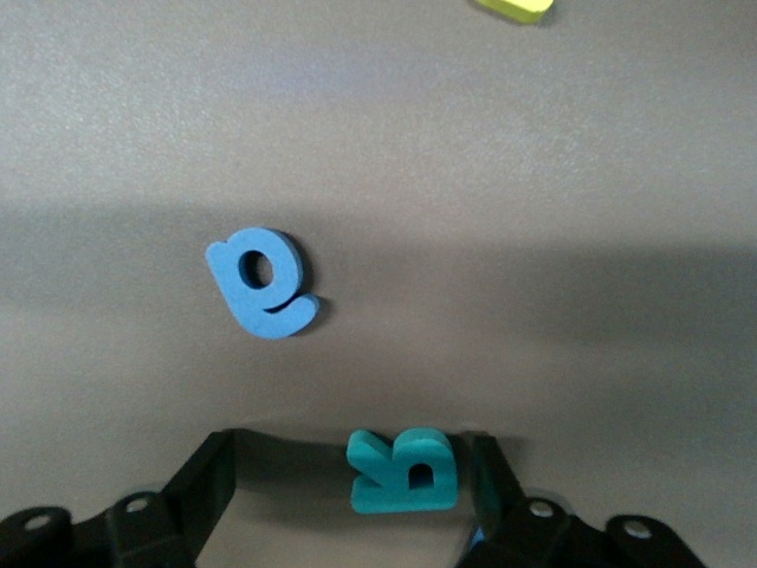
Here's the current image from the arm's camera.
Left/right direction to push the teal letter located at (406, 471) to the blue letter located at (263, 281): left.
The way the blue letter located at (263, 281) must go, vertically in the frame, to land at the teal letter located at (406, 471) is down.
